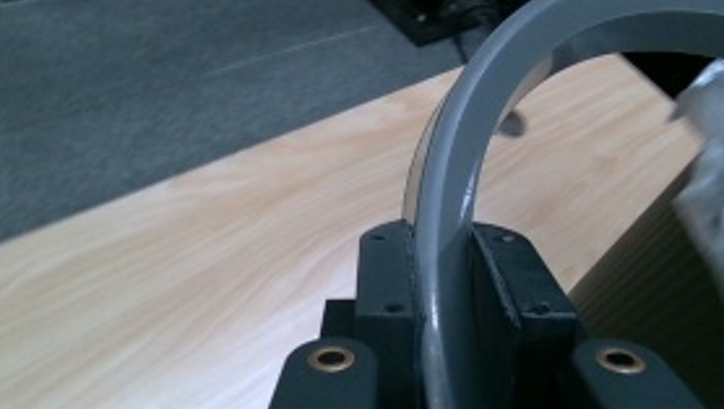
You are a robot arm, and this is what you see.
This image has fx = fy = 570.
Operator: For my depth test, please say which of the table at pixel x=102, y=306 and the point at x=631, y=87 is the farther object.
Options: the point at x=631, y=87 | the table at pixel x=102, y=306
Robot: the point at x=631, y=87
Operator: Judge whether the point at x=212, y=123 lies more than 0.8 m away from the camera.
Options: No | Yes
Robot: Yes
